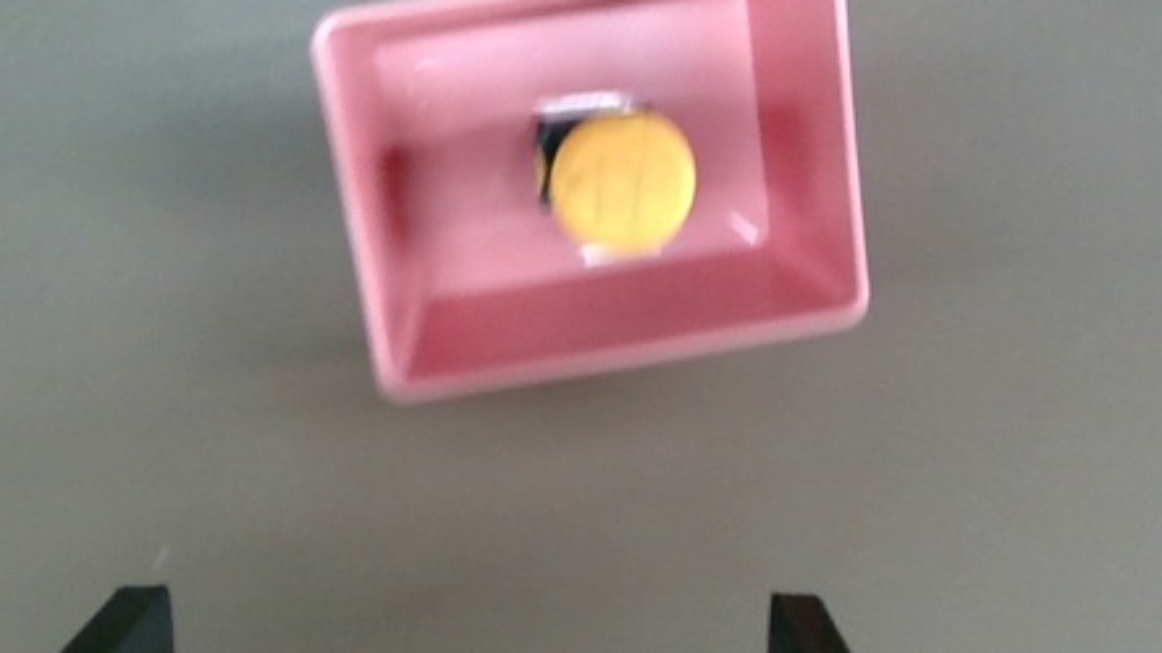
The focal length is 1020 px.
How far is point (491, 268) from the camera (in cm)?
35.5
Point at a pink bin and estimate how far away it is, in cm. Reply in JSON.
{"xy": [478, 292], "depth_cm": 35.6}
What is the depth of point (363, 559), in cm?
37.3
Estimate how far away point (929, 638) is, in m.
0.401
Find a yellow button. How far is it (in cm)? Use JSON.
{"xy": [625, 174], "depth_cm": 27.0}
